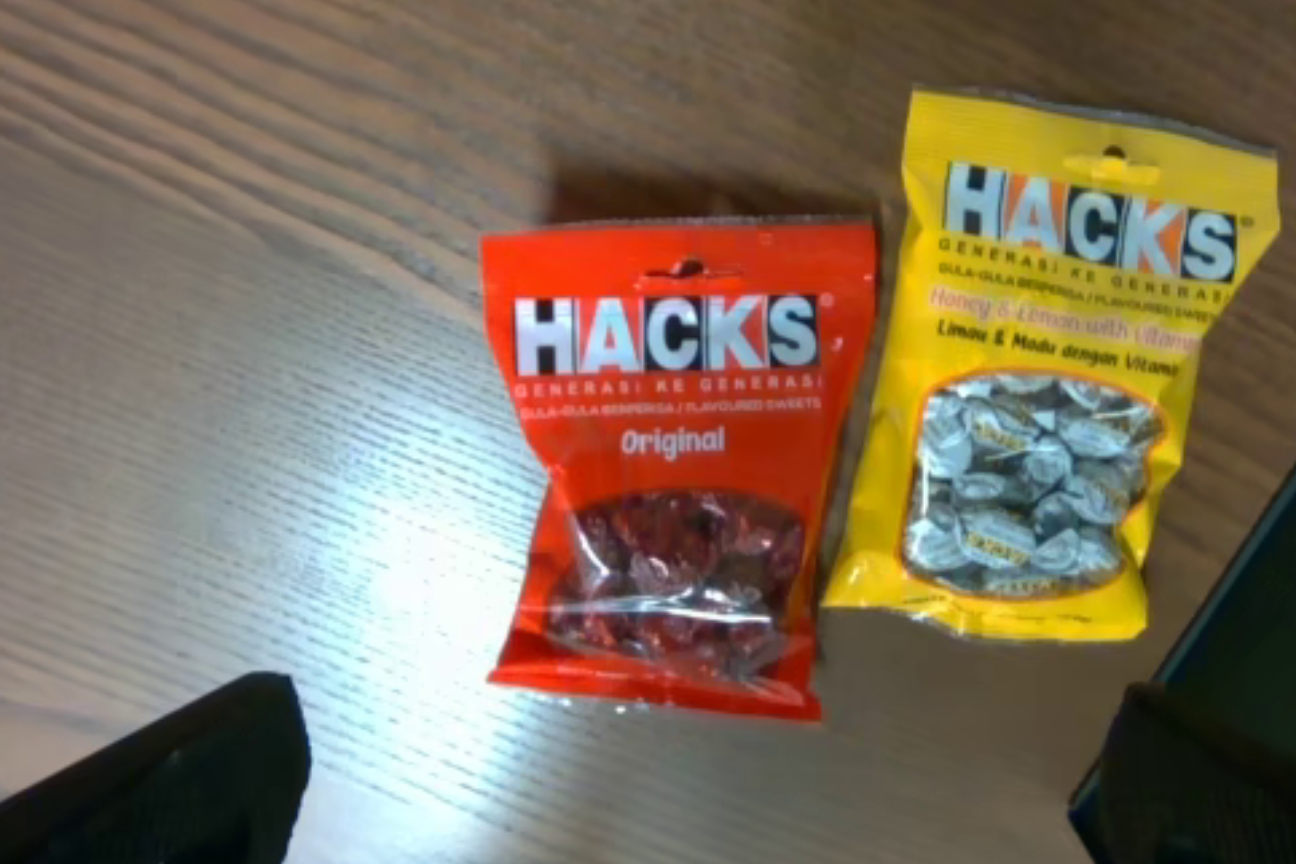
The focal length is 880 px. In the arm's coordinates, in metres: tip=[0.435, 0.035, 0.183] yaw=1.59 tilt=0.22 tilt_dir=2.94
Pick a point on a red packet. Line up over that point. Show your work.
Red packet: at (677, 331)
Where the gripper would land: (668, 394)
Offset right in the picture ≈ 0.002 m
Offset up in the picture ≈ 0.018 m
Picture right, in the arm's axes = (cos(yaw), sin(yaw)) = (cos(1.59), sin(1.59)) = (-0.019, 1.000)
Picture up, in the arm's axes = (-sin(yaw), cos(yaw)) = (-1.000, -0.019)
Move = offset right × picture right + offset up × picture up = 0.002 × (-0.019, 1.000) + 0.018 × (-1.000, -0.019) = (-0.018, 0.002) m
Target = tip + move = (0.435, 0.035) + (-0.018, 0.002) = (0.417, 0.037) m
Length of the move = √((-0.018)² + 0.002²) = 0.018 m
Lined up to begin with (within 0.02 m)? 0.018 < 0.02, so yes
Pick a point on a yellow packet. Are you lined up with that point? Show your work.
Yellow packet: at (1088, 237)
Where the gripper would land: (668, 394)
Offset right in the picture ≈ 0.123 m
Offset up in the picture ≈ 0.046 m
Picture right, in the arm's axes = (cos(yaw), sin(yaw)) = (cos(1.59), sin(1.59)) = (-0.019, 1.000)
Picture up, in the arm's axes = (-sin(yaw), cos(yaw)) = (-1.000, -0.019)
Move = offset right × picture right + offset up × picture up = 0.123 × (-0.019, 1.000) + 0.046 × (-1.000, -0.019) = (-0.048, 0.122) m
Target = tip + move = (0.435, 0.035) + (-0.048, 0.122) = (0.387, 0.157) m
Length of the move = √((-0.048)² + 0.122²) = 0.131 m
Lined up (within 0.02 m)? 0.131 ≥ 0.02, so no
